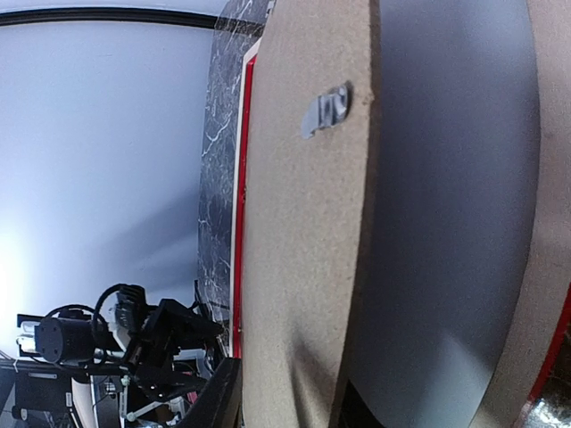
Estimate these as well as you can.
**What's the z-distance of pixel <348, 164> from the camera? A rough figure will do. Answer in a sentence.**
The z-distance from the camera to pixel <348, 164> is 6 cm.

**What's the distance to pixel <328, 180> from the camera position? A rough figure will do. Answer in a sentence.**
Pixel <328, 180> lies at roughly 7 cm from the camera.

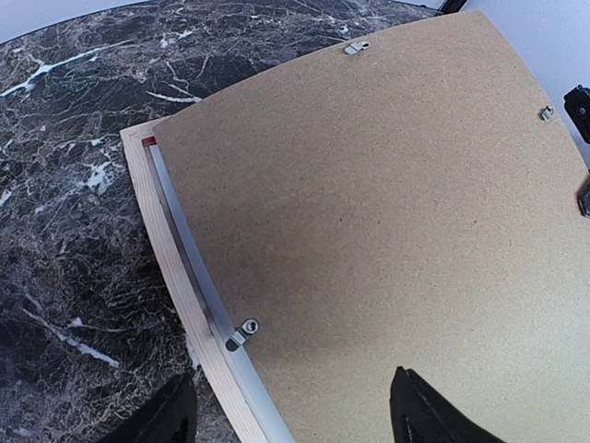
**What's the z-distance of pixel <226, 30> from the camera? A rough figure will do. Answer in a sentence.**
The z-distance from the camera to pixel <226, 30> is 31 cm.

**What's the distance to pixel <533, 96> from the camera position? A rough figure will do. Answer in a sentence.**
Pixel <533, 96> lies at roughly 19 cm from the camera.

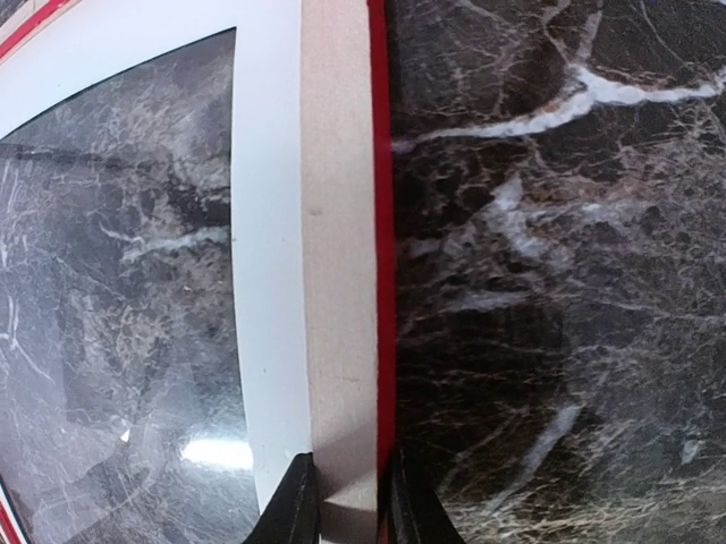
**What's the z-distance of pixel <266, 373> from the camera? A rough figure will do. Answer in a sentence.**
The z-distance from the camera to pixel <266, 373> is 11 cm.

**What's the distance to pixel <635, 298> from the camera position? A rough figure will do. Answer in a sentence.**
Pixel <635, 298> lies at roughly 8 cm from the camera.

